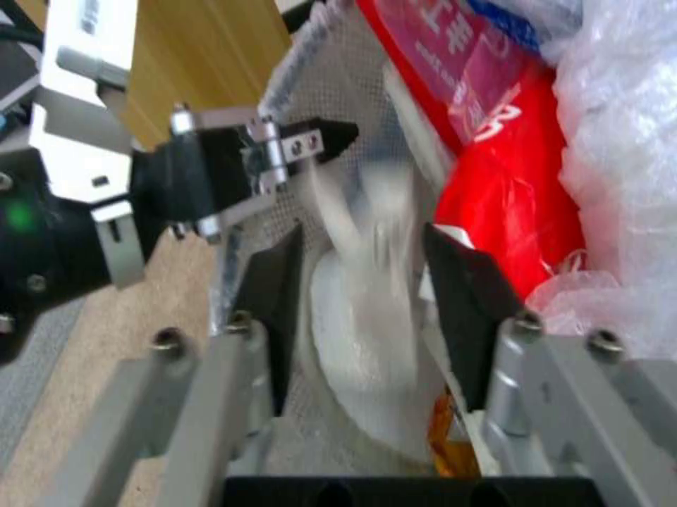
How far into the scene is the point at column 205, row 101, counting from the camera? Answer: 46.9 centimetres
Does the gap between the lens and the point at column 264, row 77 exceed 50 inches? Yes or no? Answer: no
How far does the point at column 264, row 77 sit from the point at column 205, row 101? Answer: 16.5 centimetres
